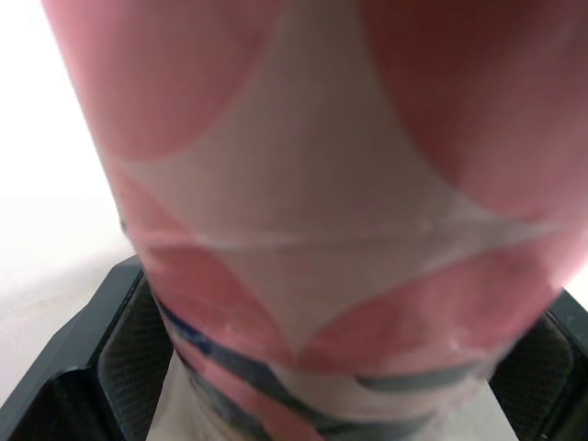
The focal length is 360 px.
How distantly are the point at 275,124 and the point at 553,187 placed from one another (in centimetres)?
5.7

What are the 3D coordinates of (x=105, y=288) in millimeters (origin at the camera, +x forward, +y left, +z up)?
(72, 38, -14)

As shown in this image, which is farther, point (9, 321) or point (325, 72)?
point (9, 321)

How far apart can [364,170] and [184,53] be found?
37mm

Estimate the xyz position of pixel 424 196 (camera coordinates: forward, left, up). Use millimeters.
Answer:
(64, -23, 4)

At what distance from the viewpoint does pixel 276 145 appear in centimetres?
6.2

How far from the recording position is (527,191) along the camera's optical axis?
6.8cm

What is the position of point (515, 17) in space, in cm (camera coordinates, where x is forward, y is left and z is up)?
(5.3, -3.3, 3.0)

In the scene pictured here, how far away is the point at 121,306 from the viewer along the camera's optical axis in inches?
2.57

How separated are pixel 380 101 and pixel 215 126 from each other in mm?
29

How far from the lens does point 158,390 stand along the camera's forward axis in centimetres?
7.1

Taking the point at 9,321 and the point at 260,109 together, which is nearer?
the point at 260,109

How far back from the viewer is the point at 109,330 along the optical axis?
6.1cm

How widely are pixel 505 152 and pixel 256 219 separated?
0.150 feet

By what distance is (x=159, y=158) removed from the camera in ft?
0.23

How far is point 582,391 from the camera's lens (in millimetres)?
62

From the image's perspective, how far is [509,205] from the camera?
6.9cm

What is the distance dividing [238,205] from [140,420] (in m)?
0.04

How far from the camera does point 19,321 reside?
9.5cm

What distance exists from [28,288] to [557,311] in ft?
0.43

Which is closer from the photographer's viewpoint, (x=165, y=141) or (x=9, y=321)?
(x=165, y=141)
